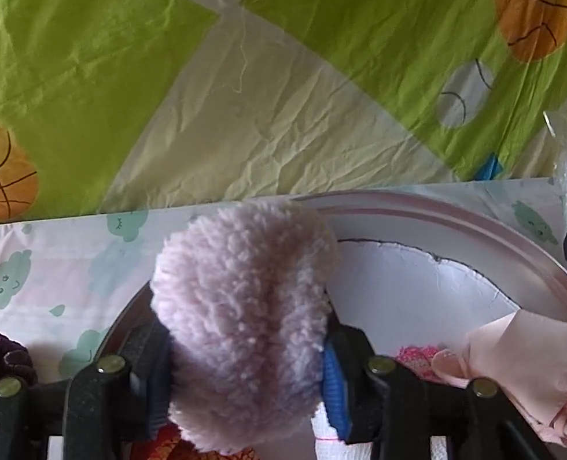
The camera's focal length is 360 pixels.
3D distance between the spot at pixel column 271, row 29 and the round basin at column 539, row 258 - 23.6 cm
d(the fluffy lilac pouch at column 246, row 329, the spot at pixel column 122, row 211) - 26.7 cm
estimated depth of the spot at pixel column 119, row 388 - 6.9 cm
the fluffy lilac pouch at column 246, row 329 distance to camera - 8.8 cm
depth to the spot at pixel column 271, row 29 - 22.0 cm
